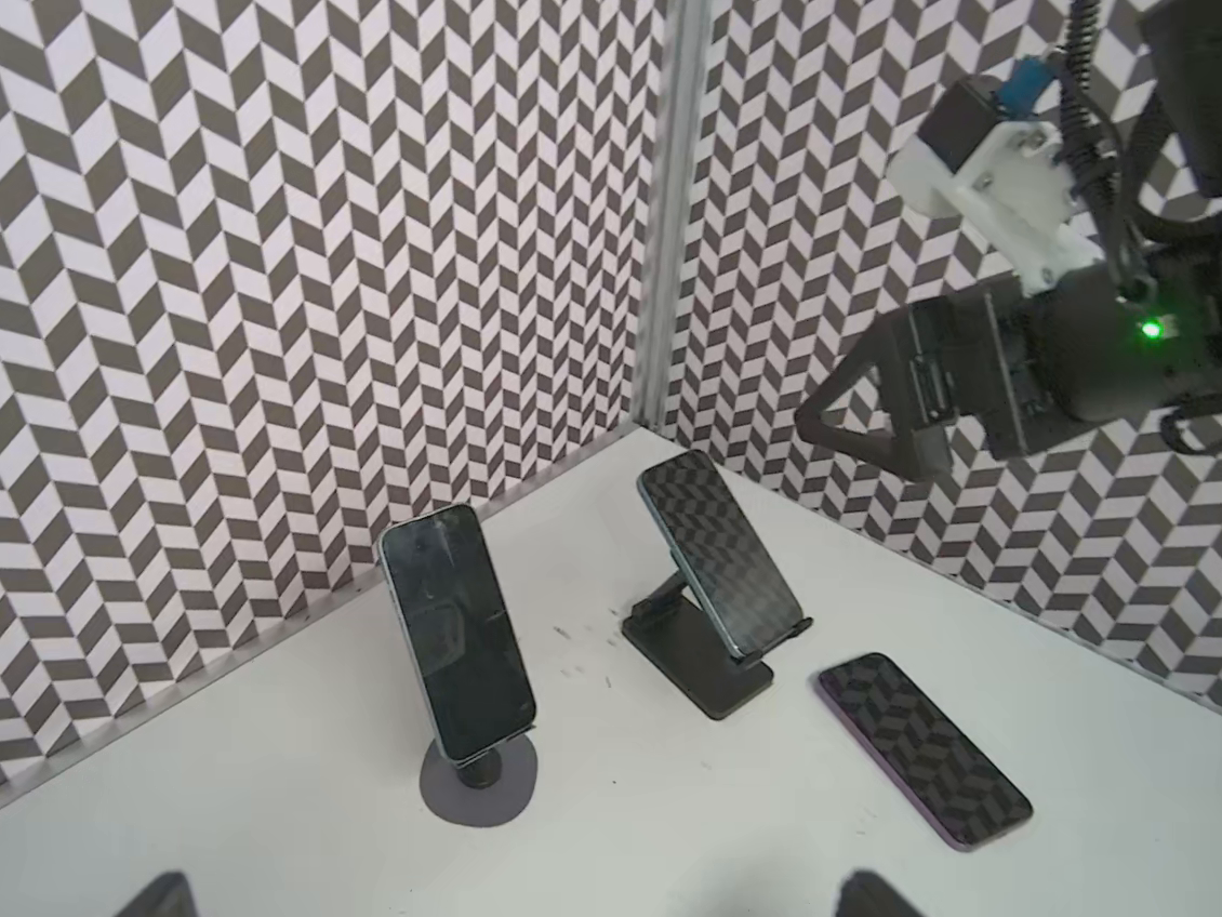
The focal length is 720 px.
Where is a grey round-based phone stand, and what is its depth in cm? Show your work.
Location: (470, 799)
Edge pixels: (419, 787), (536, 778)
Apparent size = sqrt((536 - 419)^2 + (787 - 778)^2) = 117 px
Physical size ≈ 8.2 cm
Distance = focal length * physical size / apparent size = 720 * 8.2 / 117 = 50.5 cm
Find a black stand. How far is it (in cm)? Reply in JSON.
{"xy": [673, 633], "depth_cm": 62.1}
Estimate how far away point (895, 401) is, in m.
0.31
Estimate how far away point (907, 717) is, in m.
0.55
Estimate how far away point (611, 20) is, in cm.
65.7
